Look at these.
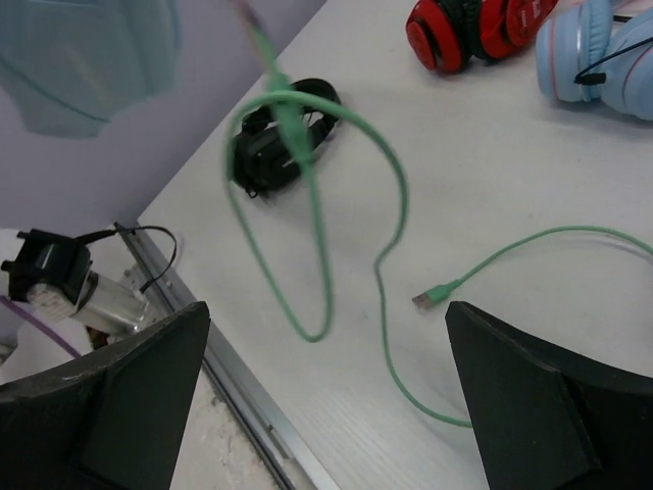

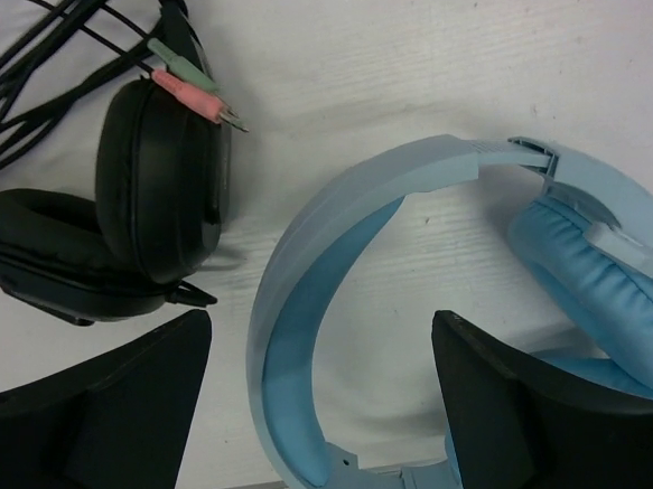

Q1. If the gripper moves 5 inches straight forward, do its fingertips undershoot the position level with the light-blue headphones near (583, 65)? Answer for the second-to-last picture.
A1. Yes

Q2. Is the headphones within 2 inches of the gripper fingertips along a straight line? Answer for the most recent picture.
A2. No

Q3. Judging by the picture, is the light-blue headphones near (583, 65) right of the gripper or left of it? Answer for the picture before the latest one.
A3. Right

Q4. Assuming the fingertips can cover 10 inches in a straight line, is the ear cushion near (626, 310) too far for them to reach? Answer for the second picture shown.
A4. No

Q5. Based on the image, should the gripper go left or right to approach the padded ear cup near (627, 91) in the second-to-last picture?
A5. Right

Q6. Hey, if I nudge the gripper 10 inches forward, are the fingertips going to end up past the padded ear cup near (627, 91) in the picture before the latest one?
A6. Yes

